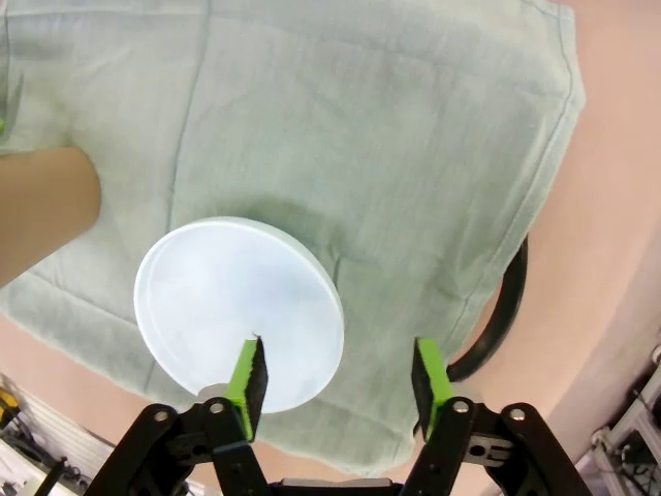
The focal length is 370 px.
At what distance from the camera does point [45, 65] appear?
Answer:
Approximately 18.3 centimetres.
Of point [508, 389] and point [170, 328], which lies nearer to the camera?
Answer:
The nearer one is point [170, 328].
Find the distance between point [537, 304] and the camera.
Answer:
That's 22.1 centimetres.
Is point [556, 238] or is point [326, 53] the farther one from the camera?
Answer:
Point [556, 238] is more distant.
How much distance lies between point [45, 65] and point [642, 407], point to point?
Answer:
~195.5 centimetres
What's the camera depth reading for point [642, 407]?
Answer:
That's 111.9 centimetres.
